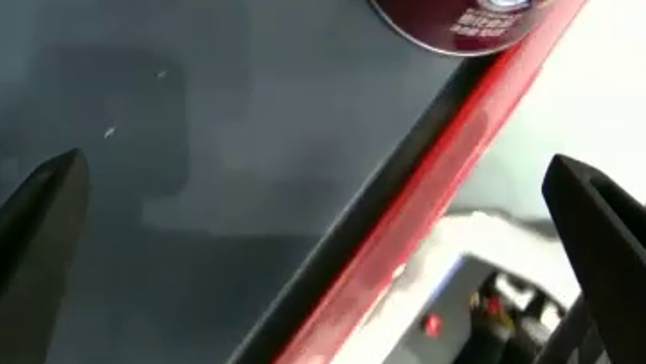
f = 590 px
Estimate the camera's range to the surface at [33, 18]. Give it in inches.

7.0 inches

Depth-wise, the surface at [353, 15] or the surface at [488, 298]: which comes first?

the surface at [353, 15]

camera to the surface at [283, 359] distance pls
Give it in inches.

6.6 inches

